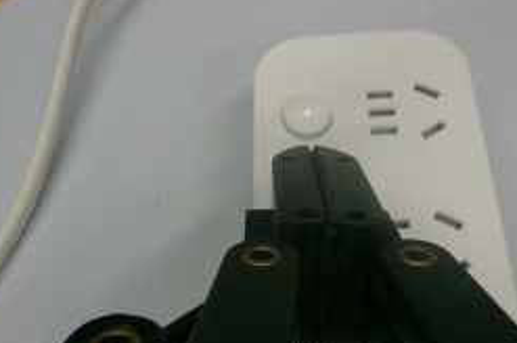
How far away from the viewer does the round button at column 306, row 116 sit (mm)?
From the lens, the round button at column 306, row 116 is about 140 mm away.
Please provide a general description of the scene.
A white power strip with several socket slots and a round button lies on a pale, greyish surface. A black gripper with closed jaws extends over it from the bottom of the view. A white cable runs along the left side.
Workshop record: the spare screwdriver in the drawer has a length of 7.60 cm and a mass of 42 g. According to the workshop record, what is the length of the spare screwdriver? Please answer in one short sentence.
The spare screwdriver has a length of 7.60 cm.
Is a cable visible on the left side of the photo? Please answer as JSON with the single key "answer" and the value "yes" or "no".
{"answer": "yes"}
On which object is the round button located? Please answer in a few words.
On the white power strip.
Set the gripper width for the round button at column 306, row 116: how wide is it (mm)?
In reality, the round button at column 306, row 116 is 15 mm wide.
